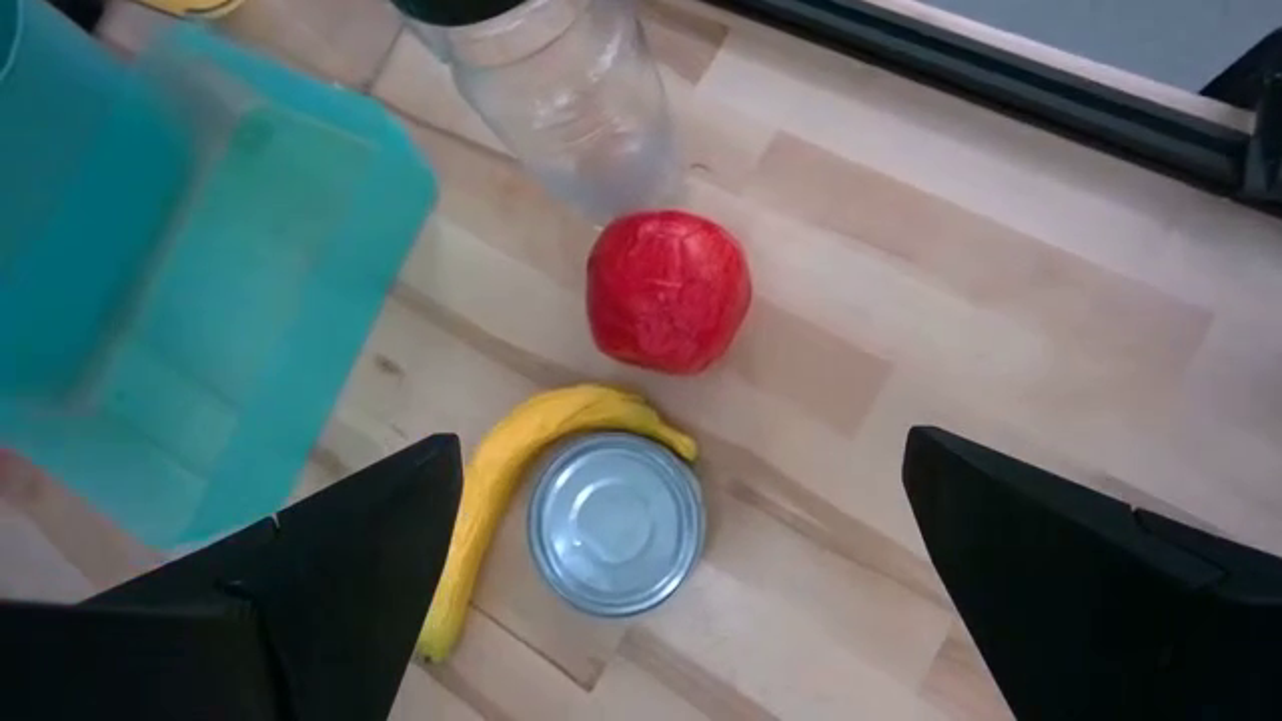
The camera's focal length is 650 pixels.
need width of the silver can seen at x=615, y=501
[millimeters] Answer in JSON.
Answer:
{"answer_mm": 84}
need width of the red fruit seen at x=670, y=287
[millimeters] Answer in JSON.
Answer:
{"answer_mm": 73}
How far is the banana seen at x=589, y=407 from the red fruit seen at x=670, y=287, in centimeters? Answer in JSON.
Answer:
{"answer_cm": 8}
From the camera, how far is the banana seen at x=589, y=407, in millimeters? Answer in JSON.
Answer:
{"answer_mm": 324}
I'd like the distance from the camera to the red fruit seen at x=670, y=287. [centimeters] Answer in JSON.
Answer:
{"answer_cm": 28}
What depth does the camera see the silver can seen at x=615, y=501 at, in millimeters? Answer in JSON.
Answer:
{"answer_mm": 314}
